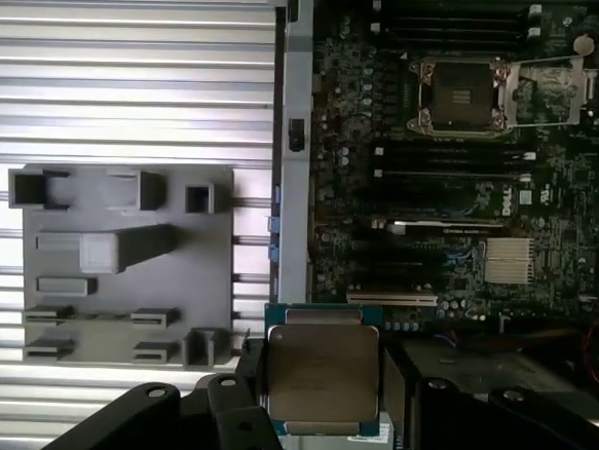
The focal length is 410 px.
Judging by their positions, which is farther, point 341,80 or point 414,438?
point 341,80

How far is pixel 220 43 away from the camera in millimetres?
412

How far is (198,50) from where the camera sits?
41.2 cm

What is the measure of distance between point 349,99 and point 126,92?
0.748 feet

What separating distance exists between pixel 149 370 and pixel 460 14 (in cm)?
48.0

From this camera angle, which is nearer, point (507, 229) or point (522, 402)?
point (522, 402)

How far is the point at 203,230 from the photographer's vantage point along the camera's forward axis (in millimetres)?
415

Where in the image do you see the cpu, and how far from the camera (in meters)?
(323, 374), 0.156 meters

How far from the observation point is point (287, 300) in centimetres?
25.2

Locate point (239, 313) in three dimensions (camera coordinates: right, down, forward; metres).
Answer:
(-0.063, 0.093, 0.424)

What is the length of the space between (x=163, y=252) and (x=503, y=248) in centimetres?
33.5

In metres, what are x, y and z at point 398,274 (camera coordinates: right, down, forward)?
(0.097, 0.049, 0.401)

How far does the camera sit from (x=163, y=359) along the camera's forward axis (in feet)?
1.301

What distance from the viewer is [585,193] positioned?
1.324ft

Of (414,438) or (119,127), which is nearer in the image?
(414,438)

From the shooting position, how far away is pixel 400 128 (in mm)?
396

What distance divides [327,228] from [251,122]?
0.133 meters

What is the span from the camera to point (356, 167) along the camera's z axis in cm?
39.8
